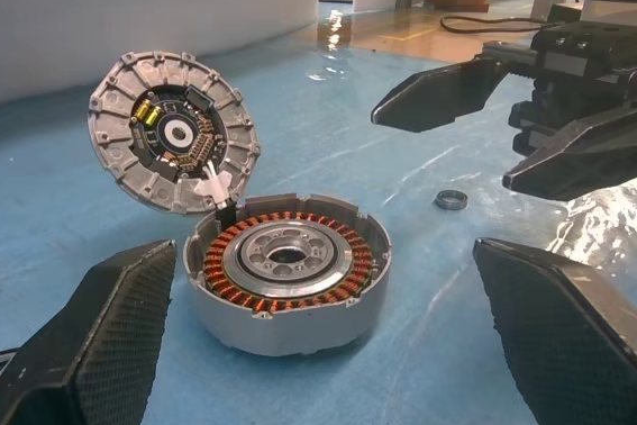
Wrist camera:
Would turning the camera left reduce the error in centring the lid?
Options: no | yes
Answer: yes
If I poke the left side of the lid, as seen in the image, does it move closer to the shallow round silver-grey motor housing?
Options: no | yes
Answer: yes
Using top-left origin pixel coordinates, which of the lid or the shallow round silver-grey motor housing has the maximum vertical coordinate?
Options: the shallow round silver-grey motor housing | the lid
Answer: the shallow round silver-grey motor housing
